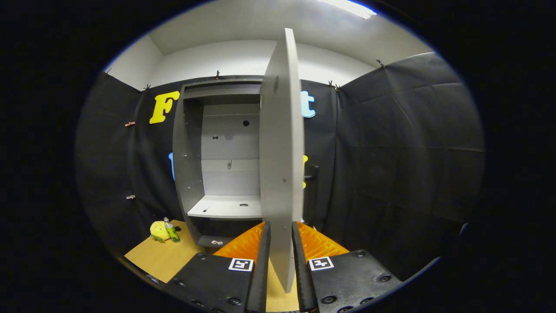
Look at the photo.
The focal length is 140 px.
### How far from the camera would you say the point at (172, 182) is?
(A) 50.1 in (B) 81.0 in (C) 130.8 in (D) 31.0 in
D

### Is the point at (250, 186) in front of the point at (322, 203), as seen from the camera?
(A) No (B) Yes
B

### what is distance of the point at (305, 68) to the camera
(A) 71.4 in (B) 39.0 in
B

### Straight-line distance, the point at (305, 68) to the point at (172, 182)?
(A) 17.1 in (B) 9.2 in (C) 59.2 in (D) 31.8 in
C

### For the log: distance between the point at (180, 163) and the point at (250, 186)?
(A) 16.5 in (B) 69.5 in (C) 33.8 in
A

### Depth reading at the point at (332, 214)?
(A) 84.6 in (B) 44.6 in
B

